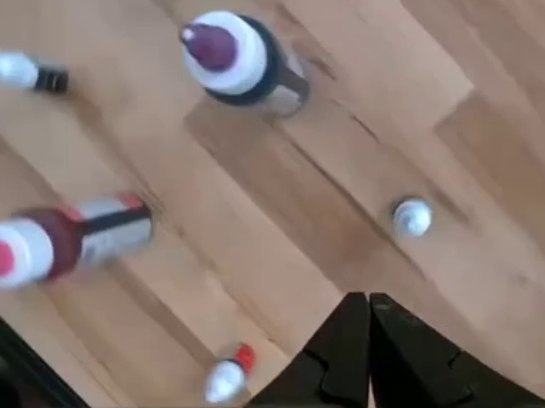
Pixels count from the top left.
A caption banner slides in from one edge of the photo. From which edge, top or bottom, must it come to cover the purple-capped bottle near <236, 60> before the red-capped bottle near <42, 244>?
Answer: top
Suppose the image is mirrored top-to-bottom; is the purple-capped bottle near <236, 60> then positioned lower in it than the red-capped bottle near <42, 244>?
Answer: yes
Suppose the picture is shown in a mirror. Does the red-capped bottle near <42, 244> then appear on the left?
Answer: no
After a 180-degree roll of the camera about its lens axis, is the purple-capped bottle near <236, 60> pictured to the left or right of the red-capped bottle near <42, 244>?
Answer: left
